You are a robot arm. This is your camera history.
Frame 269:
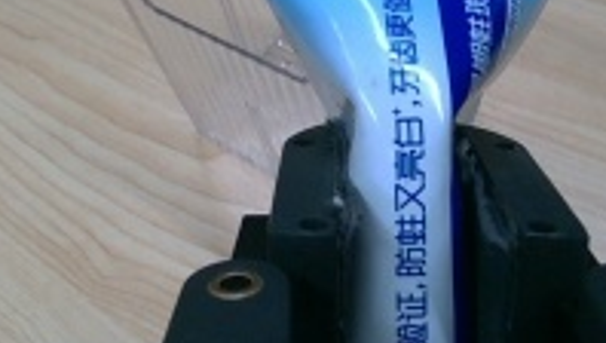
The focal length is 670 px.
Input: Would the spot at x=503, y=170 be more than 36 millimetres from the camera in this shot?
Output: yes
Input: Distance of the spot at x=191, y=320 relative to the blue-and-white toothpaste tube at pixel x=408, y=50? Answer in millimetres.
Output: Estimated: 48 millimetres.
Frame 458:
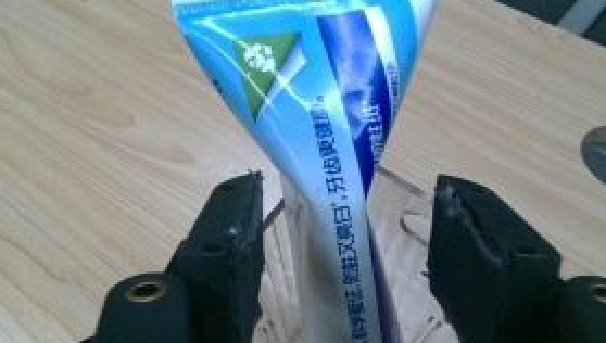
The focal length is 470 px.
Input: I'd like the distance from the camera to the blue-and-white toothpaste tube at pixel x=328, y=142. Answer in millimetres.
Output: That's 102 millimetres.
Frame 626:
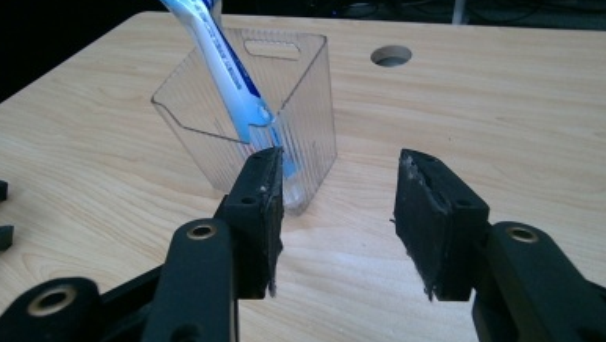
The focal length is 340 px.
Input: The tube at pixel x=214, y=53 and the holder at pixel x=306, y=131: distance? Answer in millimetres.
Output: roughly 88 millimetres
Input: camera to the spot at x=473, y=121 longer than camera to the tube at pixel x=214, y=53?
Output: yes
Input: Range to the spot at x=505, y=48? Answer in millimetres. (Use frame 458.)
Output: The depth is 326 millimetres.
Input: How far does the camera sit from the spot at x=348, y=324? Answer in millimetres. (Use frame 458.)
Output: 91 millimetres from the camera.
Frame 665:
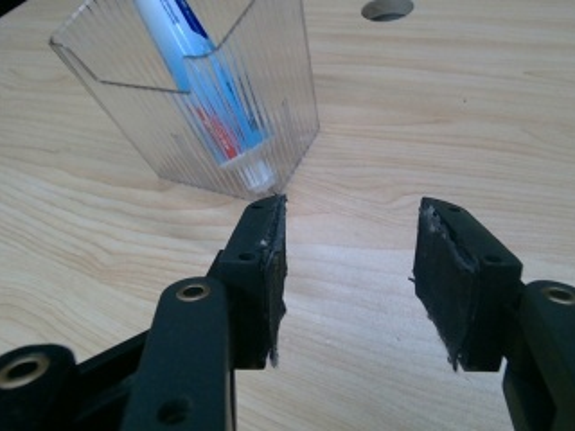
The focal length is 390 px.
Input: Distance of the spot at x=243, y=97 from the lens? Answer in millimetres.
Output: I'd estimate 189 millimetres.
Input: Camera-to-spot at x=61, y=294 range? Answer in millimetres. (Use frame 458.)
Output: Roughly 238 millimetres.
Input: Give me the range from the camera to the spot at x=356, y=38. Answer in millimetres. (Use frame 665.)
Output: 345 millimetres, roughly.
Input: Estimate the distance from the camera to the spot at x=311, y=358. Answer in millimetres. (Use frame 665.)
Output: I'd estimate 184 millimetres.
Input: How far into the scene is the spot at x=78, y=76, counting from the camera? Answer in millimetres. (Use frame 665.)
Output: Roughly 221 millimetres from the viewpoint.
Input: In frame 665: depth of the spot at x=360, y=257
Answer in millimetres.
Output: Roughly 210 millimetres.
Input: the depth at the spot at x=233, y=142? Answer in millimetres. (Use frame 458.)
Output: 287 millimetres or so.
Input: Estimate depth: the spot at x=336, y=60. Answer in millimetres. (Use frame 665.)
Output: Depth: 331 millimetres.
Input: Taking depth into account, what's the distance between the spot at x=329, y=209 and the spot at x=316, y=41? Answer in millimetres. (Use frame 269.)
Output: About 28 millimetres apart.
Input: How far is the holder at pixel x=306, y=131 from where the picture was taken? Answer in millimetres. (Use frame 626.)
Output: 246 millimetres or so.
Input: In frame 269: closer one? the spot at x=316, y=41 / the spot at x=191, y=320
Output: The spot at x=191, y=320 is the nearer one.
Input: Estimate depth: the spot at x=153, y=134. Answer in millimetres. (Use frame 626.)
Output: I'd say 403 millimetres.
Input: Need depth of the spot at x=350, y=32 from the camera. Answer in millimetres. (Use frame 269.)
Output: I'd say 94 millimetres.
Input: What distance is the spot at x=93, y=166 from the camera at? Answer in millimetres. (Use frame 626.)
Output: Its depth is about 384 millimetres.
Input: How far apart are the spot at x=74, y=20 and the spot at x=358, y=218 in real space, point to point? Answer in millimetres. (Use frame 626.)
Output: About 957 millimetres apart.
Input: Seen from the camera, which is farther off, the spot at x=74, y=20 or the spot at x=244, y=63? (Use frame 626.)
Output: The spot at x=74, y=20 is farther.
